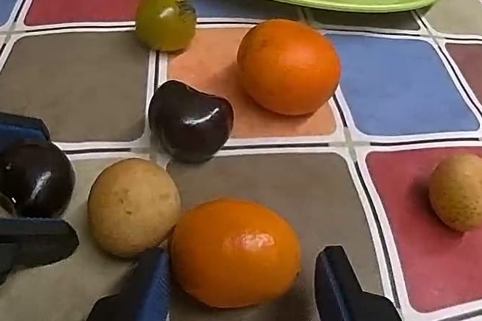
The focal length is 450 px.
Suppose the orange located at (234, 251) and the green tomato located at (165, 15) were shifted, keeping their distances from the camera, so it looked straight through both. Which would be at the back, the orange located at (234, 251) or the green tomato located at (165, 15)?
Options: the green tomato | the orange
the green tomato

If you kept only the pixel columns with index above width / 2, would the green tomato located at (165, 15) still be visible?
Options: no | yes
no

